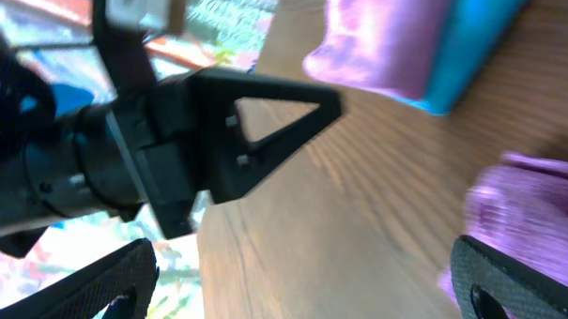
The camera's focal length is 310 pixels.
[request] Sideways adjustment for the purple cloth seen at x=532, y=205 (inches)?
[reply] Roughly 4.2 in to the right for the purple cloth seen at x=532, y=205.
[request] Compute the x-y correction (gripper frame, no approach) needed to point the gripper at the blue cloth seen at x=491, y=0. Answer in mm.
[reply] To line the gripper up with the blue cloth seen at x=491, y=0 in its own frame, it should move 127 mm to the right and 78 mm up.
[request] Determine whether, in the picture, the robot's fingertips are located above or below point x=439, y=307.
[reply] In the picture, the robot's fingertips are above point x=439, y=307.
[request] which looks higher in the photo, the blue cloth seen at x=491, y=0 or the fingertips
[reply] In the photo, the blue cloth seen at x=491, y=0 appears higher than the fingertips.
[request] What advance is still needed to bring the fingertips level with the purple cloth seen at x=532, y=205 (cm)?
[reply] 4.4 cm from the fingertips.
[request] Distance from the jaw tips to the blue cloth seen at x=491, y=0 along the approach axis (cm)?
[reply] It's 15.0 cm.
